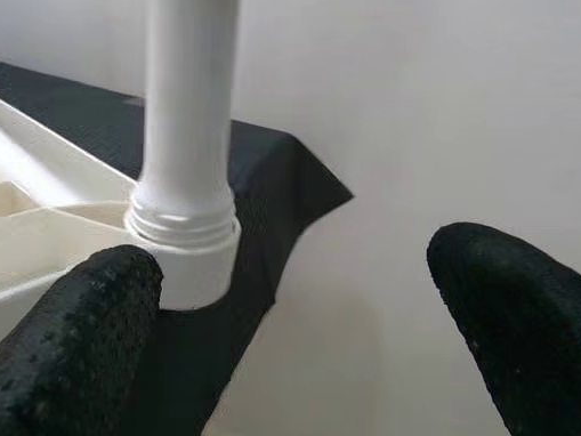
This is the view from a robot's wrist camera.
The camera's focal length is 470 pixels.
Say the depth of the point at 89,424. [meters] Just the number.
0.065
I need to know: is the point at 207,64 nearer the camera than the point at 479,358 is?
No.
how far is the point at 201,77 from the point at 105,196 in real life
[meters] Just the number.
0.098
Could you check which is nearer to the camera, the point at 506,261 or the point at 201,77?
point at 506,261
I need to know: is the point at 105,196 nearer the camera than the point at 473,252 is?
No.
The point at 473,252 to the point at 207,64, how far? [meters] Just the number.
0.147
